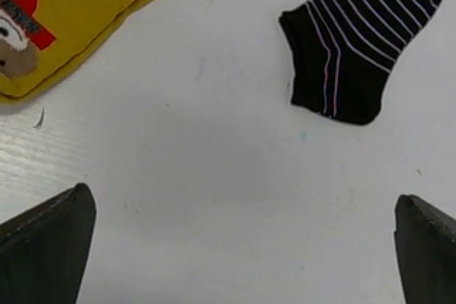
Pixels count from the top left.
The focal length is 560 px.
Project the fingertip-to-sock at (347, 36) vector onto the approach axis: how long is it?
(1) 24.6cm
(2) 52.8cm
(3) 113.3cm
(1)
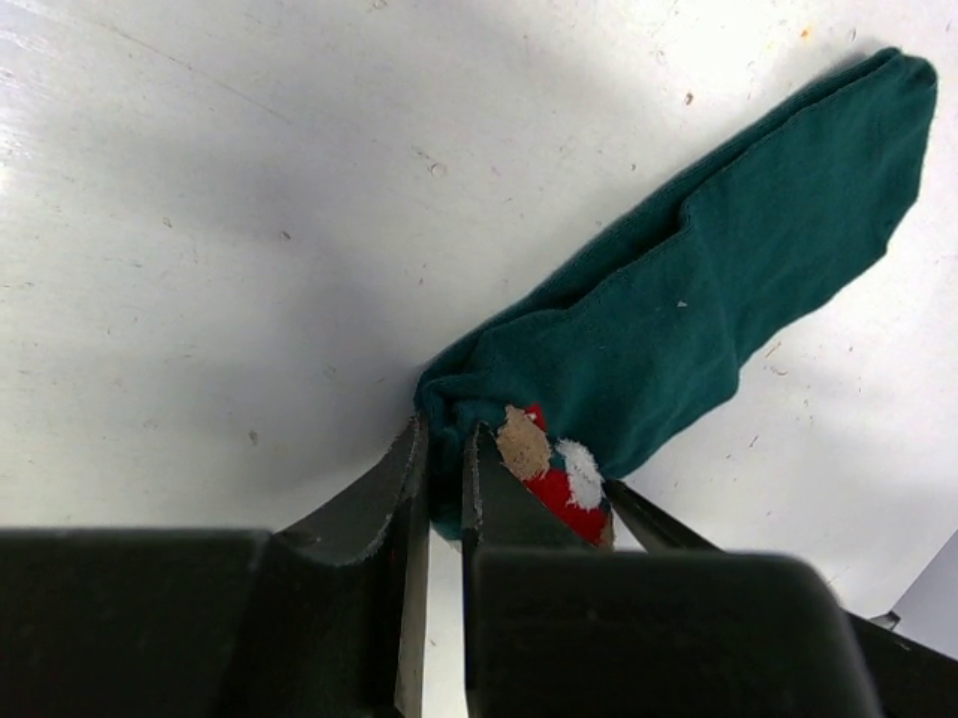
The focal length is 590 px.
Project the fingertip-to-dark green sock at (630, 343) vector onto the approach axis: how long is it?
(1) 3.5cm
(2) 5.2cm
(1)
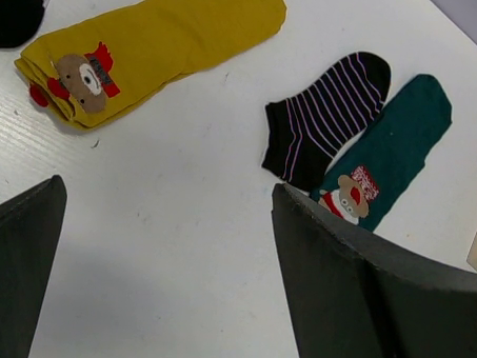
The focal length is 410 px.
Project the fingertip-to-striped sock at (313, 123) vector onto the approach axis: how long is it?
(1) 83.7cm
(2) 42.6cm
(3) 21.7cm
(4) 11.0cm
(3)
